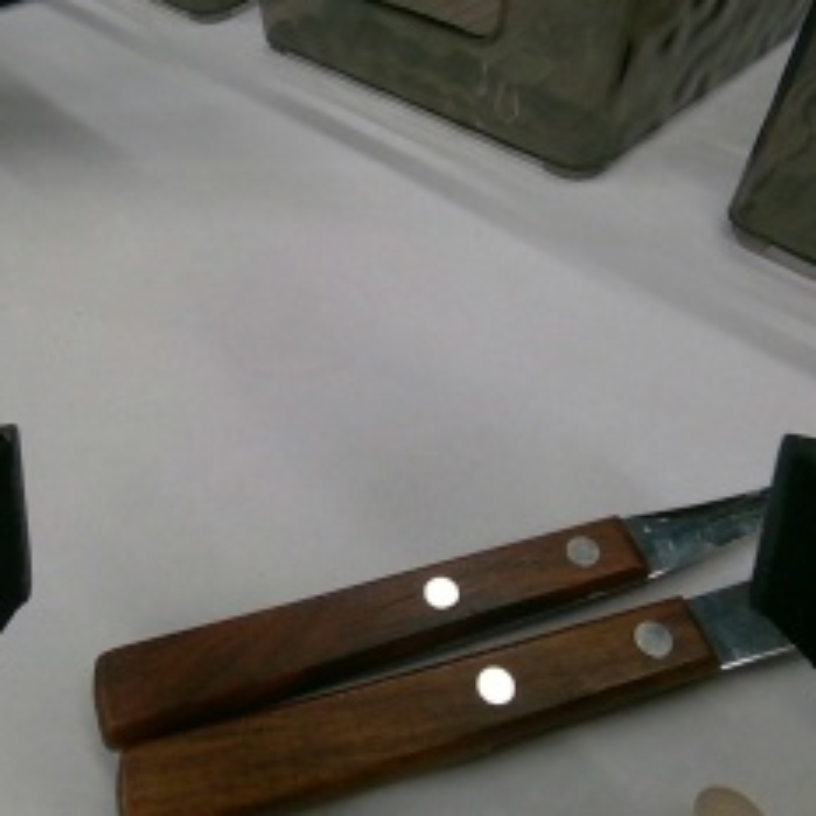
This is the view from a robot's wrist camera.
Before I do anything, I need to know how wide the knife handle at [180, 681] is. Answer in a sentence. -> I'd say 1.3 centimetres.
The knife handle at [180, 681] — real length? Tell me briefly. -> Around 9.6 centimetres long.
How far is the knife handle at [180, 681] from me, looking through this camera? Answer in a sentence. -> The knife handle at [180, 681] sits about 12.4 centimetres away.
